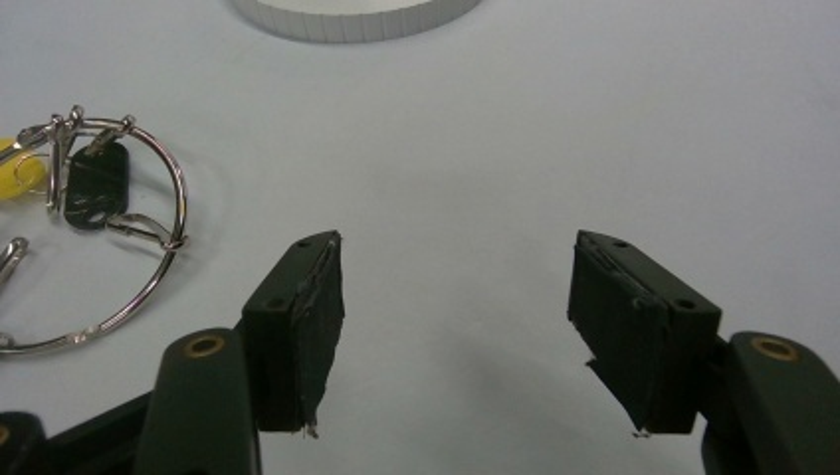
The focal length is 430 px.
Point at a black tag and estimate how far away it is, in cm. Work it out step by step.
Location: (98, 175)
Edges: (68, 186), (127, 186)
Apparent size = 127 − 68 = 59 px
True size ≈ 2.2 cm
Depth = focal length × true size / apparent size = 430 × 2.2 / 59 = 16.0 cm
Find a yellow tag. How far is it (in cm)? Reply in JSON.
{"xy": [22, 171], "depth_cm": 17.0}
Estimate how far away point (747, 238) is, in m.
0.16
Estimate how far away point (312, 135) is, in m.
0.19
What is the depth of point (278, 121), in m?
0.20
